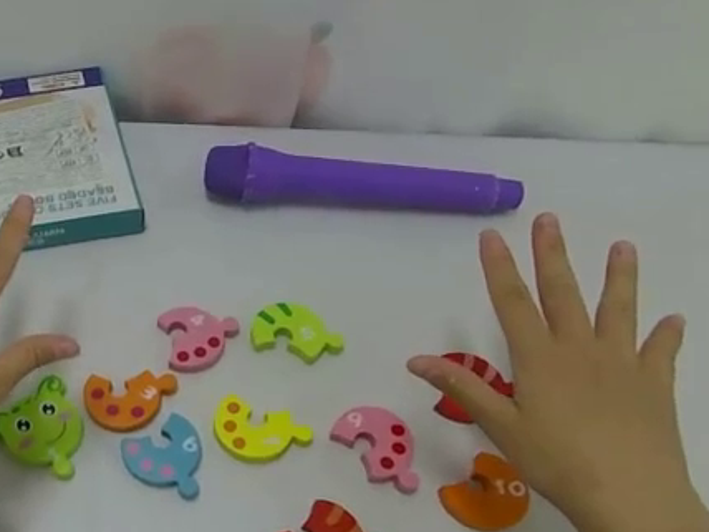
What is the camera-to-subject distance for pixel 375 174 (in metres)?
0.608

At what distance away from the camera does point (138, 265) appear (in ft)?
1.825

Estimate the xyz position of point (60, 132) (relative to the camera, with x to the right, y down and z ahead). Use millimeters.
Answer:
(-224, -116, 570)

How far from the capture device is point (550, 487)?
15.15 inches

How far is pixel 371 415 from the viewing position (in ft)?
1.724

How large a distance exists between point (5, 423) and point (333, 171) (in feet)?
1.023

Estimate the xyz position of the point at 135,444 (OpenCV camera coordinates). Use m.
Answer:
(-0.134, 0.124, 0.473)

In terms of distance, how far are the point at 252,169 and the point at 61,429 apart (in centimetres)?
25.1

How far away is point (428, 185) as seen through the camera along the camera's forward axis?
619mm

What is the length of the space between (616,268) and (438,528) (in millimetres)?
194

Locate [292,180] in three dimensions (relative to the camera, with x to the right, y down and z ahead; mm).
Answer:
(-45, -71, 592)

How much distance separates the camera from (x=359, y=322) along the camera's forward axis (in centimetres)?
57.1

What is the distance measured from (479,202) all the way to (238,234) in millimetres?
183

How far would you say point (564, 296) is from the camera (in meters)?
0.445

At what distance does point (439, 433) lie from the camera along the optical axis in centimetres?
53.1

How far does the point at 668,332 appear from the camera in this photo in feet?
1.512

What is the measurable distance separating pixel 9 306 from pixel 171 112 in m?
0.245
